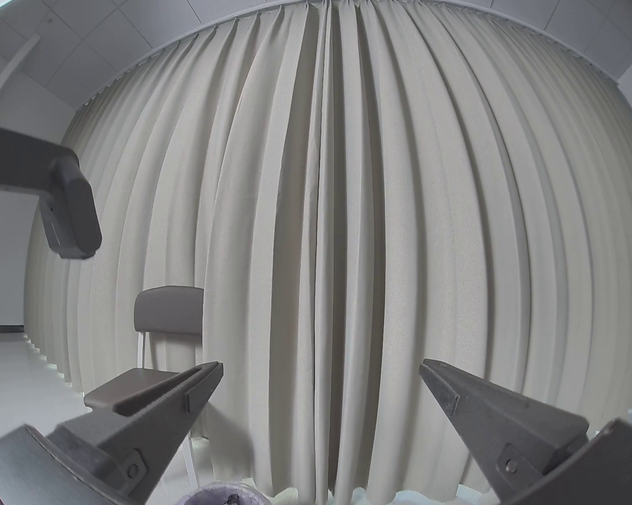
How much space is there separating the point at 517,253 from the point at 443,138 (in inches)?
18.03

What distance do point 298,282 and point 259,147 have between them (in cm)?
55.1

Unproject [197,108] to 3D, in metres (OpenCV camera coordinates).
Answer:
(-0.629, -0.766, 0.933)

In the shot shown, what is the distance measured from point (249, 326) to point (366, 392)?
0.44m

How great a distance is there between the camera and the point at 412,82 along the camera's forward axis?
70.8cm

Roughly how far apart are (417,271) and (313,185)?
40.7 centimetres

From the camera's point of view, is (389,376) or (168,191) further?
(168,191)

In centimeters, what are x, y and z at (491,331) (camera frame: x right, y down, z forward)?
(52.2, 23.2, 50.4)

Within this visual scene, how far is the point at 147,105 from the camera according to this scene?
987mm

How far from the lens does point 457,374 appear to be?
6.6cm

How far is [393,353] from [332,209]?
46.8 centimetres

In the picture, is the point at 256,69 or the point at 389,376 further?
the point at 256,69

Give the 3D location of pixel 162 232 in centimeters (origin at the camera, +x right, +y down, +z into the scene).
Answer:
(-71.4, -9.8, 87.2)

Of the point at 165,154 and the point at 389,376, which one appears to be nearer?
the point at 389,376

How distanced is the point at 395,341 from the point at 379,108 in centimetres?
82.6

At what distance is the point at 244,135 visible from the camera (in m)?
0.77

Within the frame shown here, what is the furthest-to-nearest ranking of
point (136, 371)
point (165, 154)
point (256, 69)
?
point (165, 154)
point (256, 69)
point (136, 371)

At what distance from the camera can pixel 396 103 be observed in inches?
27.36

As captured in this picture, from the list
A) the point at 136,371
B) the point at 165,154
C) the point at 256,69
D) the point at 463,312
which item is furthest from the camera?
the point at 165,154

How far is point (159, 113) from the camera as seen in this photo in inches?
37.55

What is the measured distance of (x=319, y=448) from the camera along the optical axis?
51.0cm

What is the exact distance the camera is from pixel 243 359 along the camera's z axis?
2.236ft

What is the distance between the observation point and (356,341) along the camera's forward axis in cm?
56.4
